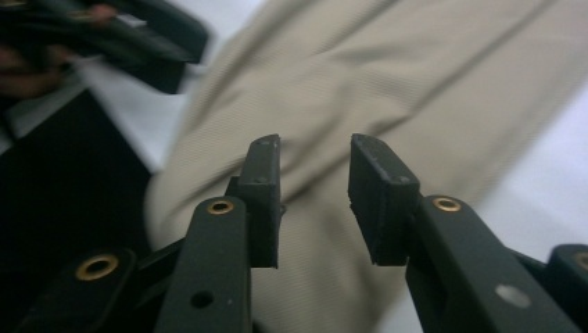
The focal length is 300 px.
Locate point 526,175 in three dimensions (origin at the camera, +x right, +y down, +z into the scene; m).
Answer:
(0.106, 0.004, 0.136)

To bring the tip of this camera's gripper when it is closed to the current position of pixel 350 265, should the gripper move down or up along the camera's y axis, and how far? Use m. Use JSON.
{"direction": "down", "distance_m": 0.037}

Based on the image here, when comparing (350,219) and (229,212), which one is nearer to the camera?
(229,212)

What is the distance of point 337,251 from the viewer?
5.35 inches

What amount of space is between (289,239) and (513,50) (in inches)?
6.60

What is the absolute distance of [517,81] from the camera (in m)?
0.162

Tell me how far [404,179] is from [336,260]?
7.2 cm

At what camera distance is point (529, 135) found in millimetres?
145

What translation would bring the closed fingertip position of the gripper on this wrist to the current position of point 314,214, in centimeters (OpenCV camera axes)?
(0.1, 1.7, 3.6)

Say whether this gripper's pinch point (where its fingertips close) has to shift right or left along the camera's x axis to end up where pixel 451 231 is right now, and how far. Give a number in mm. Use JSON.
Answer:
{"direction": "right", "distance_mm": 24}

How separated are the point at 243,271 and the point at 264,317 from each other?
0.087m

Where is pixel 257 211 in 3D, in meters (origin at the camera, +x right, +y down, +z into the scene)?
(-0.009, 0.011, 0.075)

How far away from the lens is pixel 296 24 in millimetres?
211

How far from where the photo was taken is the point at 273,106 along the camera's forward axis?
169 millimetres

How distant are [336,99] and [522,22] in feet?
0.408

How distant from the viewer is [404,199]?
0.073m

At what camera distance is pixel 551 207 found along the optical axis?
126 millimetres

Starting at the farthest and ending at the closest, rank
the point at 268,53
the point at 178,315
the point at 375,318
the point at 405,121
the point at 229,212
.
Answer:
the point at 268,53, the point at 405,121, the point at 375,318, the point at 229,212, the point at 178,315

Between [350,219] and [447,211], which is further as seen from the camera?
[350,219]

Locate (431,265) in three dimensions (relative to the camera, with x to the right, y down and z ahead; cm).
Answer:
(2.9, 2.1, 6.4)

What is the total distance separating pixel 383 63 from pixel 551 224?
0.117 metres

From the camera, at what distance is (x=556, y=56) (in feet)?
0.546

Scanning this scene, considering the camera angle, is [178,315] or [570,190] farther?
[570,190]

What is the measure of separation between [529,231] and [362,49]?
132mm

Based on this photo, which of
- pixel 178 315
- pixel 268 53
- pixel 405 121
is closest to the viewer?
pixel 178 315

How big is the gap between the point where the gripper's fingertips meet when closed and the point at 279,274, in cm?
4.8

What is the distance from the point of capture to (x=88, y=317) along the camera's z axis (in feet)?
0.153
